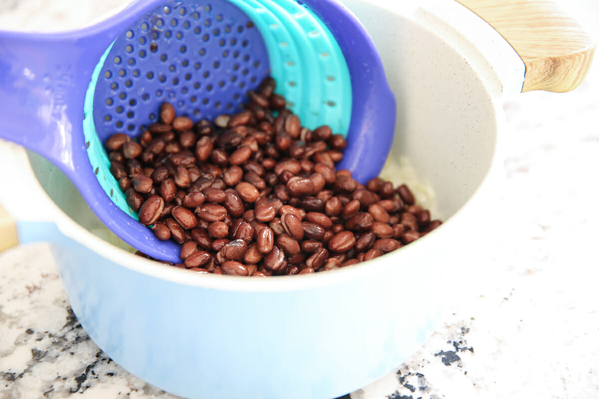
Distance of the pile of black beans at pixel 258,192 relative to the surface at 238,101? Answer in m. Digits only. 0.059
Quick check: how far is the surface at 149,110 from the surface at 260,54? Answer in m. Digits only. 0.058
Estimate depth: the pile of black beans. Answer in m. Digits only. 0.332
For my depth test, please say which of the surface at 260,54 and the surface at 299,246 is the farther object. surface at 260,54
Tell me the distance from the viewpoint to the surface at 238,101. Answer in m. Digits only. 0.372
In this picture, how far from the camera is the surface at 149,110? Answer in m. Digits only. 0.347
